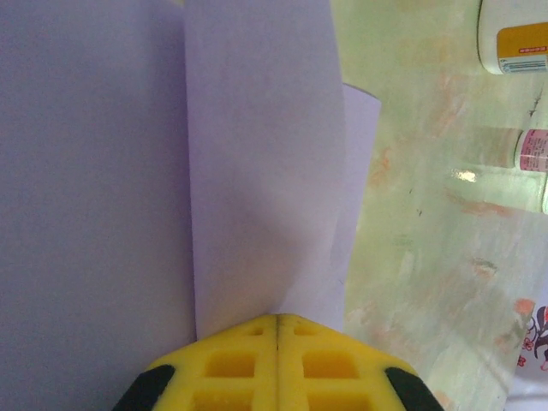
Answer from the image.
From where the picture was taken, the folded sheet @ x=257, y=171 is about 7.3cm away.
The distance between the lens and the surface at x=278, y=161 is 7.5cm.
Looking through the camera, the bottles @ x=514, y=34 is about 13.8cm away.
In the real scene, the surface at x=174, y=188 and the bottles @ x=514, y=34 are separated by 15.5cm, point to point.
